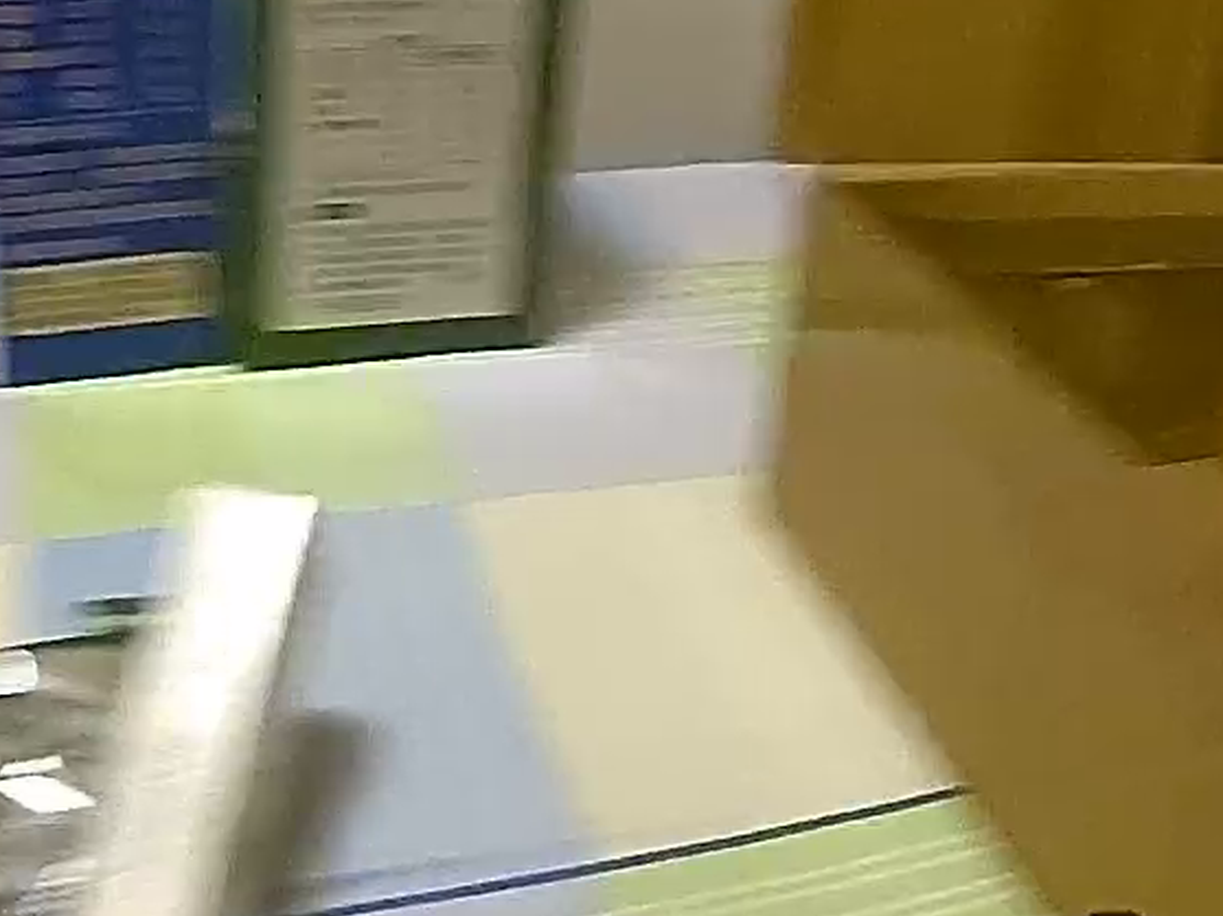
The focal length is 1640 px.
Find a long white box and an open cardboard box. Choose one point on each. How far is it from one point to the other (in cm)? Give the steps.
Long white box: at (211, 752), depth ≈ 36.2 cm
Open cardboard box: at (1199, 643), depth ≈ 33.8 cm
Difference in the image plane ≈ 22.0 cm
Depth difference = 36.2 − 33.8 = 2.4 cm
Straight-line distance = √(difference in the image plane² + depth difference²) = √(22.0² + 2.4²) = 22.1 cm
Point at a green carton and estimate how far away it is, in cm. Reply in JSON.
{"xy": [410, 73], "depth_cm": 57.7}
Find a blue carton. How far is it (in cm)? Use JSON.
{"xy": [101, 7], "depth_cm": 53.4}
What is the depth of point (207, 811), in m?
0.356
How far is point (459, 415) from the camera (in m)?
0.613
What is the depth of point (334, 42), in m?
0.561
